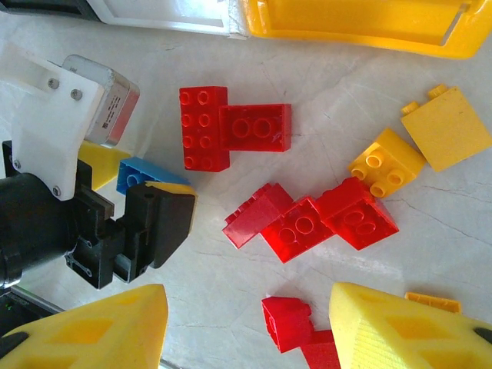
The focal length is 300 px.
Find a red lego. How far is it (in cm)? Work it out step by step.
Location: (250, 127)
Opposite edges: (221, 127), (290, 127)
Size in pixels = 290 - 221 = 69 px
Real size ≈ 5.0 cm
Distance from the camera = focal length × real size / size in pixels = 300 × 5.0 / 69 = 21.7 cm
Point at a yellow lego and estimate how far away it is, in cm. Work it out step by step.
Location: (444, 127)
Opposite edges: (429, 102), (465, 158)
Size in pixels = √((465 - 429)² + (158 - 102)²) = 67 px
Real size ≈ 3.8 cm
Distance from the camera = focal length × real size / size in pixels = 300 × 3.8 / 67 = 17.0 cm
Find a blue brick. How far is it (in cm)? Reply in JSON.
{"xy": [137, 171], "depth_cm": 26.8}
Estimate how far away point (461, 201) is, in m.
0.188
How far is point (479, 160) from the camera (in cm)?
17.9
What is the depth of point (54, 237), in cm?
17.2
